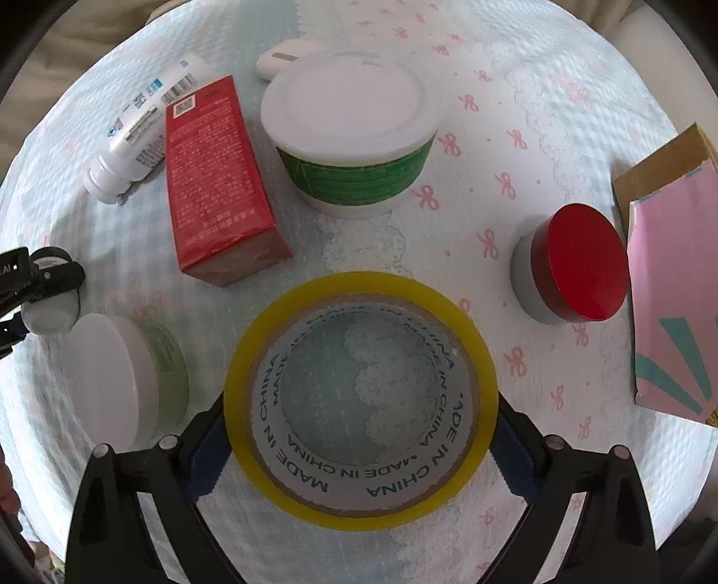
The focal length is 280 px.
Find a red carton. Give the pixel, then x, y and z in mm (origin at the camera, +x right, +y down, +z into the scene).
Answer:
(216, 179), at (-55, -48, 87)

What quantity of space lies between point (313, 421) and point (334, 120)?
118 mm

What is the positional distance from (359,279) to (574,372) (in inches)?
5.15

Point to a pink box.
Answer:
[673,305]

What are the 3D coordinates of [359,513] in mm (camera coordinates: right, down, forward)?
(0, 75, 78)

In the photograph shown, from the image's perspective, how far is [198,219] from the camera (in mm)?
86

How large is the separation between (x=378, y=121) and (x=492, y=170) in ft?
0.28

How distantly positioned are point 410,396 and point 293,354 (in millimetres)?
54

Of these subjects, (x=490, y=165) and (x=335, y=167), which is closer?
(x=335, y=167)

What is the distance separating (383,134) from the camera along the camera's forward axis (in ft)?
0.24

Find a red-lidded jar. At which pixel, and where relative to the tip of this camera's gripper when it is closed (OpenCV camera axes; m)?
(575, 265), offset (0.088, -0.053, -0.042)

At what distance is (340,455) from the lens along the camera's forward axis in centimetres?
11.2

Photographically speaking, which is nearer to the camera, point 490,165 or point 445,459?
point 445,459

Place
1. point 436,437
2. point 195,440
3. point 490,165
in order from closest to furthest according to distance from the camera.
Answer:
point 195,440, point 436,437, point 490,165

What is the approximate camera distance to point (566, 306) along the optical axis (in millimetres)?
88

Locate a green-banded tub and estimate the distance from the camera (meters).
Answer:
(355, 134), 0.072 meters

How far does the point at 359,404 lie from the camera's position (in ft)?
0.38

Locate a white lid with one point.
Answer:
(117, 382)

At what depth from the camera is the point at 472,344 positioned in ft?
0.28

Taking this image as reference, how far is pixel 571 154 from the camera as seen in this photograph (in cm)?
12.6

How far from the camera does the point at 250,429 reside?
0.08 m

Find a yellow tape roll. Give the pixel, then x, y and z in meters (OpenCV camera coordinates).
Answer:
[361,285], at (0.001, -0.006, 0.090)

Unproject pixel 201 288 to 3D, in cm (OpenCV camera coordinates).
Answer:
(-7.8, -0.8, 12.0)
